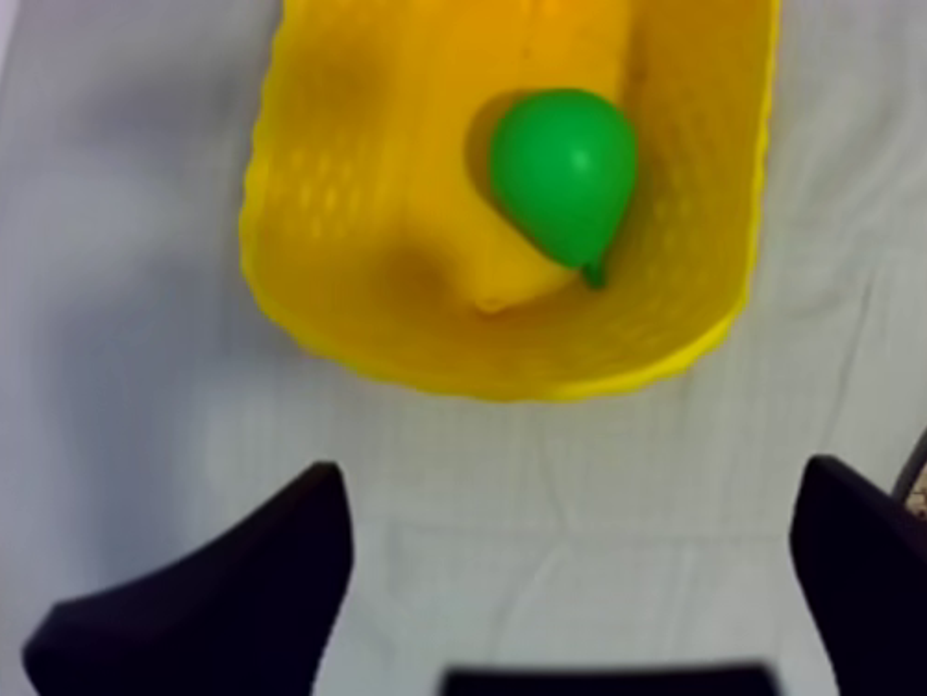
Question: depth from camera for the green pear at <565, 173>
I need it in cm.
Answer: Around 29.7 cm

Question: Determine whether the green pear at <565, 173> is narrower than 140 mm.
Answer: Yes

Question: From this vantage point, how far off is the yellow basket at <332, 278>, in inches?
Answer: Around 11.6 in

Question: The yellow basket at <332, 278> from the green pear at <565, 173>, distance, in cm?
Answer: Around 10.9 cm

